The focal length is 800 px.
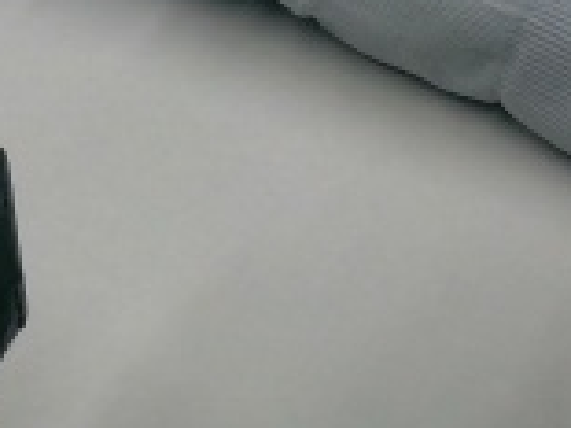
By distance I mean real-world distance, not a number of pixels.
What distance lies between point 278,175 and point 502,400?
0.268ft

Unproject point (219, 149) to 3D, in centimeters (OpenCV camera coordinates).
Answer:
(-1.8, -1.7, 21.6)

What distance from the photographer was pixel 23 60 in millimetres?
263

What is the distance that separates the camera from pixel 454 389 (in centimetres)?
15.7

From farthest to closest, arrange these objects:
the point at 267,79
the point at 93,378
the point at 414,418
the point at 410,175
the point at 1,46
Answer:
the point at 1,46 > the point at 267,79 > the point at 410,175 > the point at 93,378 > the point at 414,418

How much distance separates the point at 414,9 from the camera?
187mm

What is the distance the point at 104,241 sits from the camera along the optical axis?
0.663 feet

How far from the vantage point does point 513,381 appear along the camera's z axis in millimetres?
155

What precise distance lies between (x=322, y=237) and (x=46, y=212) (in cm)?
7.7

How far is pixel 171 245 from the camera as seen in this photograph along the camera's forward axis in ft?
0.65

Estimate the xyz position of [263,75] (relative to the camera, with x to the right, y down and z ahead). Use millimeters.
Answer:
(-6, -40, 233)

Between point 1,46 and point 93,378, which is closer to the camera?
point 93,378

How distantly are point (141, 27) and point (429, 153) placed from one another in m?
0.11

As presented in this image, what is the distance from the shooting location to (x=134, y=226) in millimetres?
203

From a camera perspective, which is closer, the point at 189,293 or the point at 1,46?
the point at 189,293

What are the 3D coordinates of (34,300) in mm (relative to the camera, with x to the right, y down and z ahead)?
(-61, 21, 194)

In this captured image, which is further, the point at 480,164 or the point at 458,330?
the point at 480,164

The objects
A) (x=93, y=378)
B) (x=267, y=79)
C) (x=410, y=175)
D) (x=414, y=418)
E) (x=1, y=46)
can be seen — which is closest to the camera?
(x=414, y=418)

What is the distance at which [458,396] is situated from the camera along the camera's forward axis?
0.16 metres

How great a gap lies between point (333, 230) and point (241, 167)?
0.03 metres

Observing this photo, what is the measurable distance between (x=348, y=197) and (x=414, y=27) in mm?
43

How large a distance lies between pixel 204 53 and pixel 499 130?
95 millimetres

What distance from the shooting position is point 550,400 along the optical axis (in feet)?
0.50
